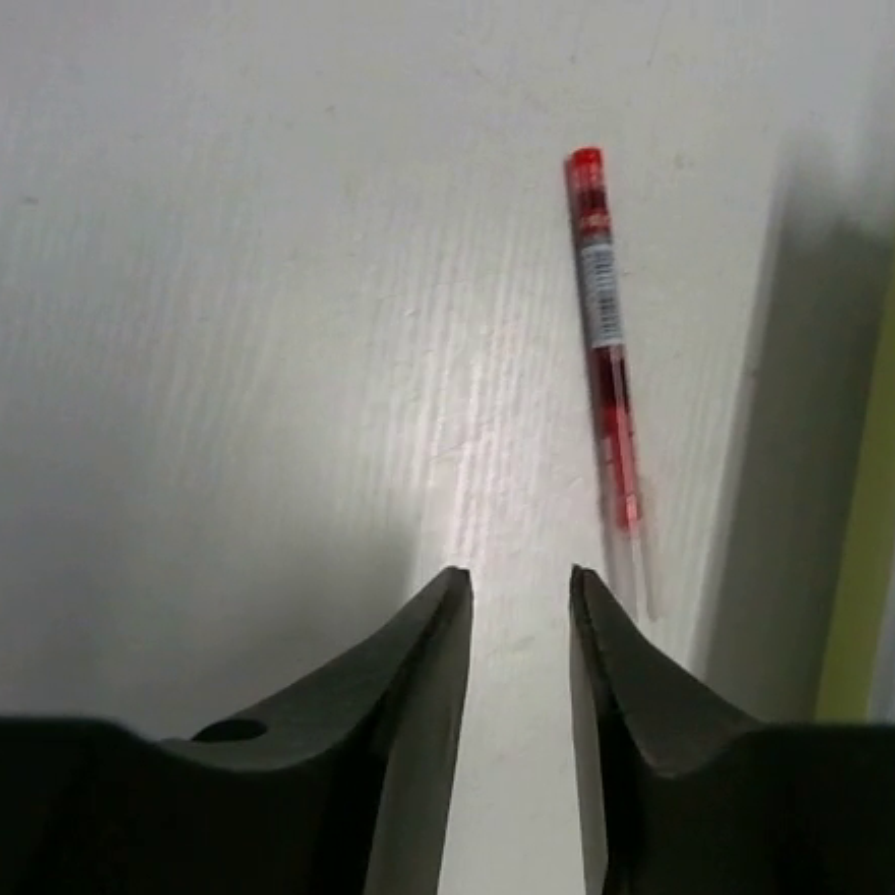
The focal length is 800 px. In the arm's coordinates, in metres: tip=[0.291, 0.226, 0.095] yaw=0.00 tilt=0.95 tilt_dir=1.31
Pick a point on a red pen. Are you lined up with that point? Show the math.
Red pen: pixel (588, 208)
Where the gripper would land if it went straight down: (432, 561)
Error right in the picture ≈ 0.043 m
Error up in the picture ≈ 0.103 m
Picture right, in the arm's axes = (cos(yaw), sin(yaw)) = (cos(0.00), sin(0.00)) = (1.000, 0.000)
Picture up, in the arm's axes = (-sin(yaw), cos(yaw)) = (0.000, 1.000)
Move = error right × picture right + error up × picture up = 0.043 × (1.000, 0.000) + 0.103 × (0.000, 1.000) = (0.043, 0.103) m
New position = tip + move = (0.291, 0.226) + (0.043, 0.103) = (0.334, 0.329) m
Length of the move = √(0.043² + 0.103²) = 0.112 m
Lined up (within 0.02 m)? 0.112 ≥ 0.02, so no
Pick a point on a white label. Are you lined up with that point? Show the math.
White label: pixel (599, 255)
Where the gripper would land if it went straight down: (432, 561)
Error right in the picture ≈ 0.046 m
Error up in the picture ≈ 0.089 m
Picture right, in the arm's axes = (cos(yaw), sin(yaw)) = (cos(0.00), sin(0.00)) = (1.000, 0.000)
Picture up, in the arm's axes = (-sin(yaw), cos(yaw)) = (0.000, 1.000)
Move = error right × picture right + error up × picture up = 0.046 × (1.000, 0.000) + 0.089 × (0.000, 1.000) = (0.046, 0.089) m
New position = tip + move = (0.291, 0.226) + (0.046, 0.089) = (0.337, 0.315) m
Length of the move = √(0.046² + 0.089²) = 0.100 m
Lined up (within 0.02 m)? 0.100 ≥ 0.02, so no
